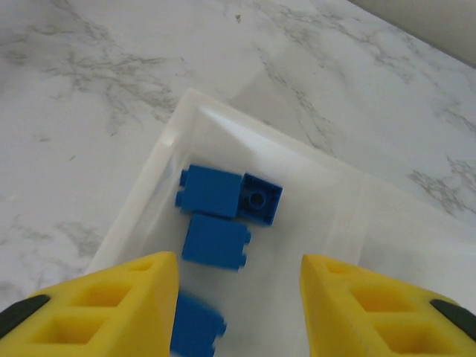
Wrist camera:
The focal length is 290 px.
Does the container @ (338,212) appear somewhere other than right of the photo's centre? no
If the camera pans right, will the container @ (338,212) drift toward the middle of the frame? yes
